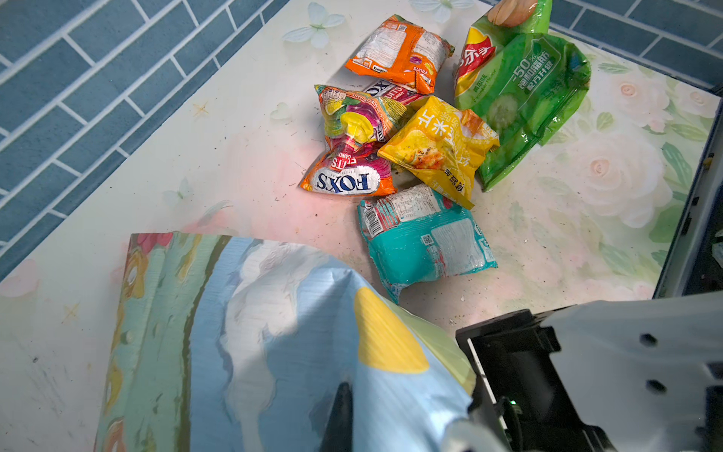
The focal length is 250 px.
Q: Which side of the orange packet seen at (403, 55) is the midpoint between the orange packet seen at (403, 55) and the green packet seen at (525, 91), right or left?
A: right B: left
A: A
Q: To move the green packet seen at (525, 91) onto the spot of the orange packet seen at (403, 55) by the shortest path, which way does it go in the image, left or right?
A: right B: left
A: B
